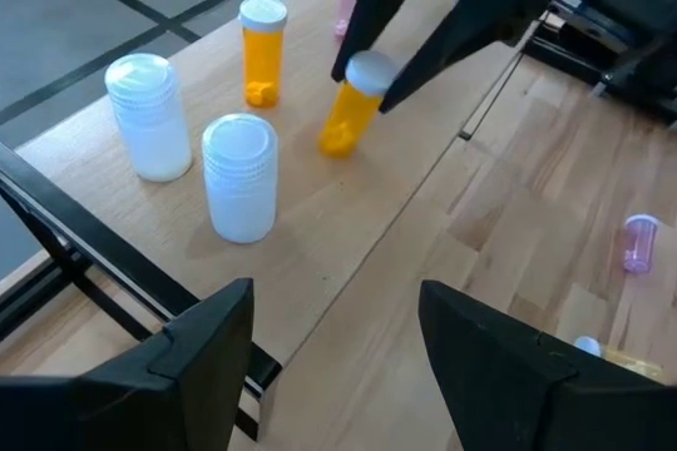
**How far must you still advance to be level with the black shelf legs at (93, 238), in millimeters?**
approximately 61 millimeters

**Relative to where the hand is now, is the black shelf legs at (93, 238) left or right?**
left

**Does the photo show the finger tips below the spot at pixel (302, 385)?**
no

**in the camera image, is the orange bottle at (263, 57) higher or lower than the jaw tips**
higher

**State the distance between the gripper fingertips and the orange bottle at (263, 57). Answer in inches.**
approximately 7.1 inches

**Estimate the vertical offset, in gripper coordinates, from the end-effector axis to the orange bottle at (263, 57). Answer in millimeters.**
up: 69 millimeters

